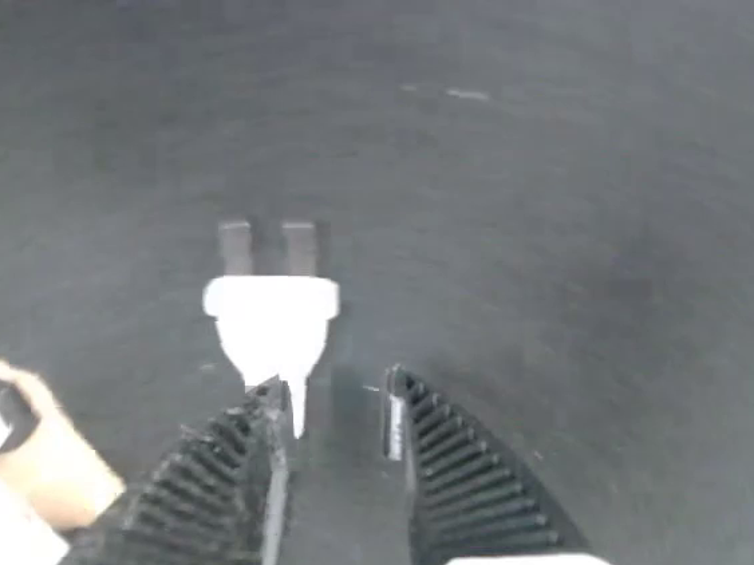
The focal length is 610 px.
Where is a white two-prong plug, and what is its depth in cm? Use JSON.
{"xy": [273, 317], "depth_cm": 13.1}
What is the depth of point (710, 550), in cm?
17.4
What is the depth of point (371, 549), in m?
0.17
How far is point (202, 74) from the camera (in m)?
0.12
